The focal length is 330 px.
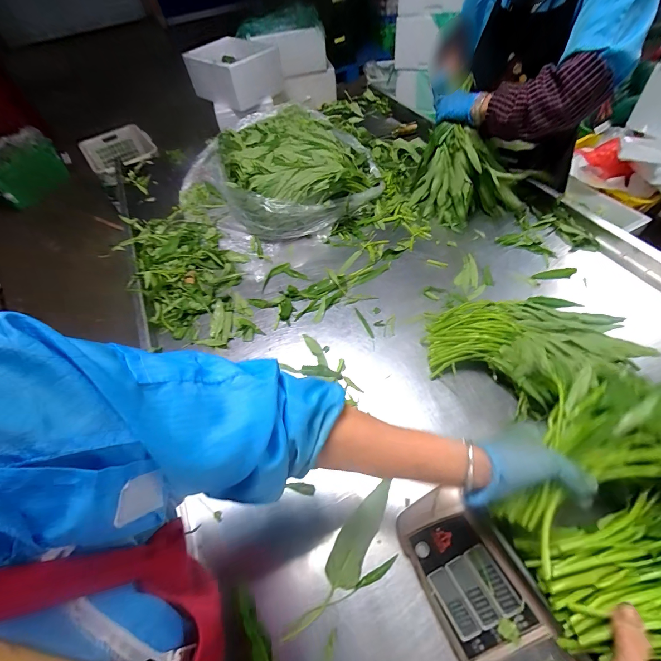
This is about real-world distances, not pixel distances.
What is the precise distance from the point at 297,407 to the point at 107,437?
15.2 cm

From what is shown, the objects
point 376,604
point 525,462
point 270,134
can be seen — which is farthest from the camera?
point 270,134

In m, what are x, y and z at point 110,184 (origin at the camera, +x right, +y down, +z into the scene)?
(-1.232, -0.820, 1.849)

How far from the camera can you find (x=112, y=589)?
20.2 cm

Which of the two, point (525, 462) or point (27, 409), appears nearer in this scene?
point (27, 409)

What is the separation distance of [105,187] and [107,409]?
2217mm

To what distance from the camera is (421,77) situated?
2101 millimetres

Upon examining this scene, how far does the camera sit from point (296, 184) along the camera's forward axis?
846mm

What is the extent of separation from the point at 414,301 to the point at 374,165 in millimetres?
529

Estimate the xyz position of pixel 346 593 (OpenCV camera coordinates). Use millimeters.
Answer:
(22, 367, 460)

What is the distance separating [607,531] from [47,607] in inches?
18.18

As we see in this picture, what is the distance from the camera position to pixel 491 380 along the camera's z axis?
624 millimetres

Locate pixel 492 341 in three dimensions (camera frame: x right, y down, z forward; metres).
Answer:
(0.296, 0.021, 0.604)

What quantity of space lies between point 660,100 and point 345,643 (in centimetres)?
213.4

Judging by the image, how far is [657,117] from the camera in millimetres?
1405

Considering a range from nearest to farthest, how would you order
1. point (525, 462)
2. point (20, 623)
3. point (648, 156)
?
point (20, 623) < point (525, 462) < point (648, 156)

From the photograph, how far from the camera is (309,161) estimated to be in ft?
3.028

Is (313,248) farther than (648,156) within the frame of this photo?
No

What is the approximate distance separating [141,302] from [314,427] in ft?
2.201

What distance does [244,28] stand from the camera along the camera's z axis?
1.797 meters

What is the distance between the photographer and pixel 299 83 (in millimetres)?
2162

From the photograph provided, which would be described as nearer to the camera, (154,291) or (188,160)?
(154,291)

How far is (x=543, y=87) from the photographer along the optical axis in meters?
0.658
